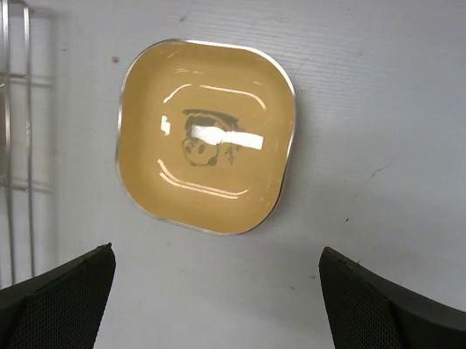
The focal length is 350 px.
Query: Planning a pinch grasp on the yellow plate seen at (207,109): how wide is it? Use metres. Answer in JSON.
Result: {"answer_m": 0.143}
